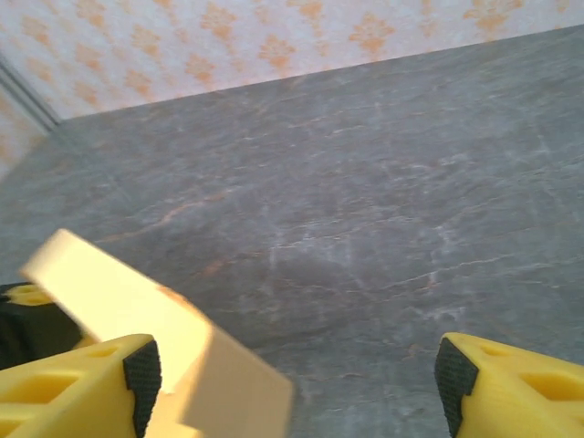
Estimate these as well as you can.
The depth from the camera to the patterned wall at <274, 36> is 0.515 m.
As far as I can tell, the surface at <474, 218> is 0.285 m from the camera.
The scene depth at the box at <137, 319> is 0.186 m.
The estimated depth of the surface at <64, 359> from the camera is 0.075 m.
